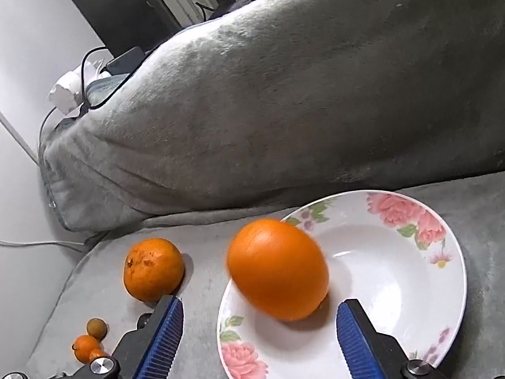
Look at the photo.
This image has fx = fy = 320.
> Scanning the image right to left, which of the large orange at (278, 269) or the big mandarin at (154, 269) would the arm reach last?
the big mandarin
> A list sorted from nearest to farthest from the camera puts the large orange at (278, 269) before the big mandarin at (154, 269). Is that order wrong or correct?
correct
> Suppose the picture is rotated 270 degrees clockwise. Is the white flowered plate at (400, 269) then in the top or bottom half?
top
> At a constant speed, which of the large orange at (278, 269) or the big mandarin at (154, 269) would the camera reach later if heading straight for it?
the big mandarin
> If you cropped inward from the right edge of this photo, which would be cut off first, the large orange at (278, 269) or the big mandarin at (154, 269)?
the large orange
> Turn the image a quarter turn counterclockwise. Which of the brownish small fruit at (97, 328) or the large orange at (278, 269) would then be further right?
the brownish small fruit
